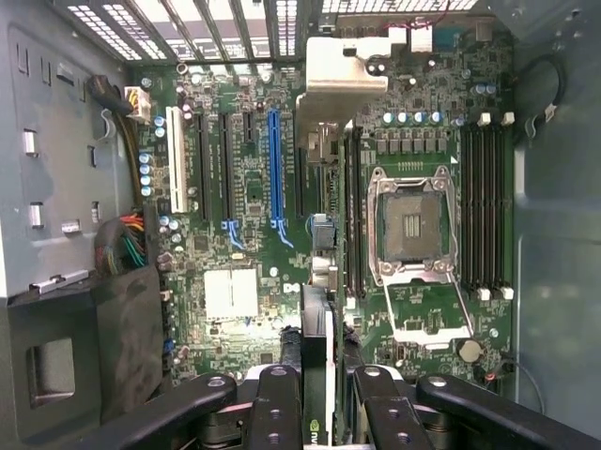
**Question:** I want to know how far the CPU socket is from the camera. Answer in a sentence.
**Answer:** Measured from the camera, the CPU socket is 319 mm away.

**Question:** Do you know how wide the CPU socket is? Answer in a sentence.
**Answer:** The breadth of the CPU socket is about 79 mm.

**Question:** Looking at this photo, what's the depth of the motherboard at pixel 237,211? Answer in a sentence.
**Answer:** The distance from the camera to the motherboard at pixel 237,211 is 316 mm.

